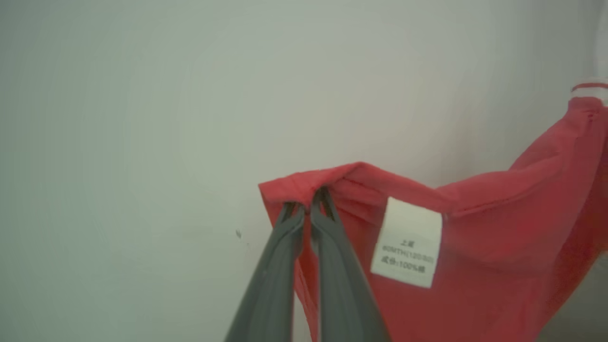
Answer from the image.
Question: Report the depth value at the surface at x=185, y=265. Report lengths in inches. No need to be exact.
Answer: 9 inches.

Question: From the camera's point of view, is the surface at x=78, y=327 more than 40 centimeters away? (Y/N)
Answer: N.

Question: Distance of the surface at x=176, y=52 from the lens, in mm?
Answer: 220 millimeters.

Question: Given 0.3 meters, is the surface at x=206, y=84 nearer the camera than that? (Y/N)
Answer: Y.

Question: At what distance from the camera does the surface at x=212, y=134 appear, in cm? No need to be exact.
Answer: 21 centimeters.

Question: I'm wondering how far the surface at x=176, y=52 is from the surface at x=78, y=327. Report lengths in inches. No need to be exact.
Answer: 10 inches.

